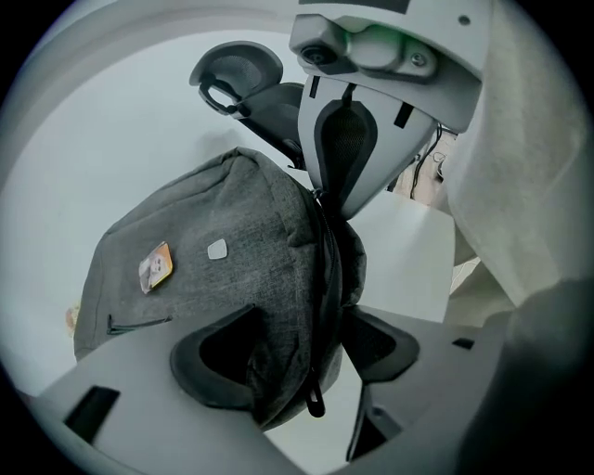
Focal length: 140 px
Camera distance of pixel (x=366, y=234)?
About 14.6cm
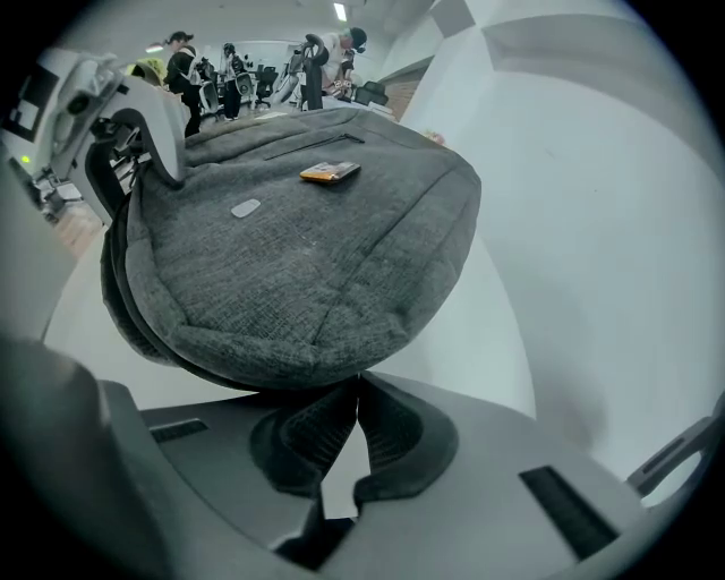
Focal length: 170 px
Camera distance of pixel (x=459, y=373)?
About 13.9cm
